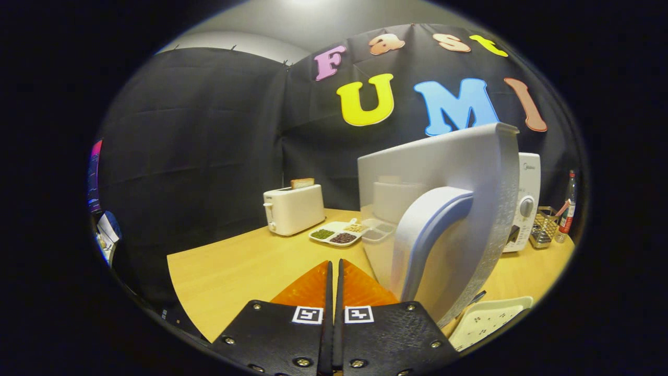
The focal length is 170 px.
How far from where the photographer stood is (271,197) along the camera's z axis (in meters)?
0.49

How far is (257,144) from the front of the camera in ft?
2.85

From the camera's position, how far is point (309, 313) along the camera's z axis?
0.209 feet

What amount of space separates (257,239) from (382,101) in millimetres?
805

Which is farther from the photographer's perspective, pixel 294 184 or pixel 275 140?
pixel 275 140

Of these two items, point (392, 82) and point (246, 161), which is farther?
point (246, 161)

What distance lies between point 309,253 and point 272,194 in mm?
234

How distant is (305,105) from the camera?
0.88 m

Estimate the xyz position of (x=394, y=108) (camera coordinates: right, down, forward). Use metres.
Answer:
(0.241, -0.423, 0.616)

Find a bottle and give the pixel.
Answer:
(570,211)

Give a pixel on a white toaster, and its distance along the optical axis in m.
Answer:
(294, 209), 0.520 m

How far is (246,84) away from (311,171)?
2.624ft

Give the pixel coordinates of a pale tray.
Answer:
[490, 319]

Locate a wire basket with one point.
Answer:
[544,226]

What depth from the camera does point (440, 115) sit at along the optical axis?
506 mm

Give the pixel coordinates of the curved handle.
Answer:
(422,240)

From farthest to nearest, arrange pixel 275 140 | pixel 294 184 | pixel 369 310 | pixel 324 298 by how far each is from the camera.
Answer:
1. pixel 275 140
2. pixel 294 184
3. pixel 324 298
4. pixel 369 310

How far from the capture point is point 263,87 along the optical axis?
0.83 metres

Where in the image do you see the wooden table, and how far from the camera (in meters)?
(234,272), 0.313 meters

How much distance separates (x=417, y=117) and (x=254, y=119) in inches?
34.13

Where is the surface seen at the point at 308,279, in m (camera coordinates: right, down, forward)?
(-0.022, 0.071, 0.110)

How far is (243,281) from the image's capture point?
0.927 ft

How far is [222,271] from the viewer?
1.005 feet
